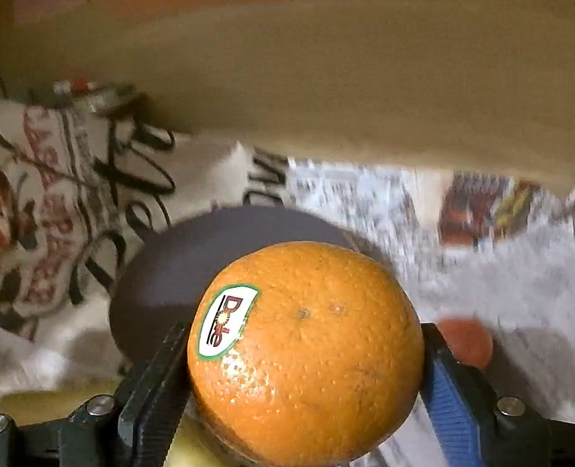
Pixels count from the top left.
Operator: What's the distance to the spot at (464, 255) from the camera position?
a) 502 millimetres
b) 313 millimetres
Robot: b)
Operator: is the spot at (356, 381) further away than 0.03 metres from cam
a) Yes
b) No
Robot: a)
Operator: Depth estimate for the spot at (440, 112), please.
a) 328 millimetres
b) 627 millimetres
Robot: a)
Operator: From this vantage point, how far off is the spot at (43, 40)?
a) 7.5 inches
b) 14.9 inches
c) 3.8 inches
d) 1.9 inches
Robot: b)
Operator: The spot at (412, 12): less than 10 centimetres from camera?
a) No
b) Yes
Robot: a)
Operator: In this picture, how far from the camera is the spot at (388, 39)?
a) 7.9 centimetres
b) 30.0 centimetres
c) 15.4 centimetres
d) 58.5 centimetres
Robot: b)
